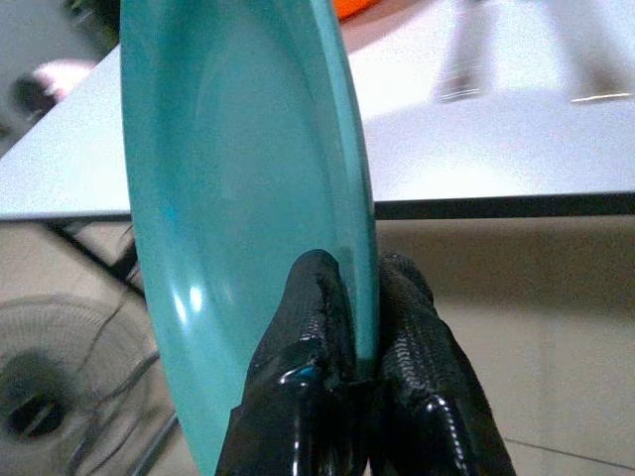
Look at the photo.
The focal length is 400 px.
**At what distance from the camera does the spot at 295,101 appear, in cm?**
Roughly 10.7 centimeters

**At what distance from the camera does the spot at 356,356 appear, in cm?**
Roughly 6.6 centimeters

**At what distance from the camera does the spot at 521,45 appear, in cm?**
Roughly 25.1 centimeters

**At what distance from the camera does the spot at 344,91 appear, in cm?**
Roughly 6.0 centimeters

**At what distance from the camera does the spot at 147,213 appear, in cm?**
Roughly 21.4 centimeters

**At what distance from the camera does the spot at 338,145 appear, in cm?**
Roughly 6.1 centimeters

